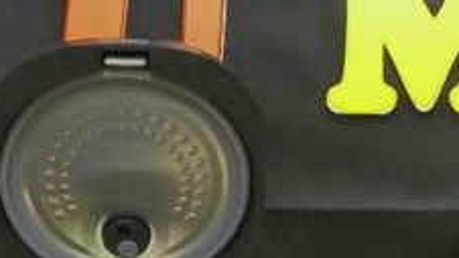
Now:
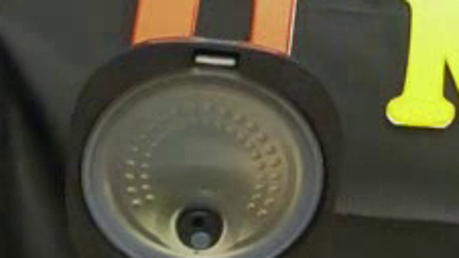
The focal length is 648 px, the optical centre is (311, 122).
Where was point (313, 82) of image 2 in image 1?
[230, 78]
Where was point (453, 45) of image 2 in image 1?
[391, 28]
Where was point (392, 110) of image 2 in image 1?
[333, 99]
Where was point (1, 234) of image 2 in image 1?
out of view
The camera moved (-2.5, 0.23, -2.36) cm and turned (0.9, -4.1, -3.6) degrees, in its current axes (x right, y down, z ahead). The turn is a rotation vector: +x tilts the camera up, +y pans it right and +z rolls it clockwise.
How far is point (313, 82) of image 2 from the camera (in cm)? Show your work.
Same point in image 1: (230, 78)
Lens distortion: too large to triangulate
Depth by eye ≈ 49.1 cm
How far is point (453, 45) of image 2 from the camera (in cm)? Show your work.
Same point in image 1: (391, 28)
Lens distortion: too large to triangulate
Depth by eye ≈ 103.2 cm
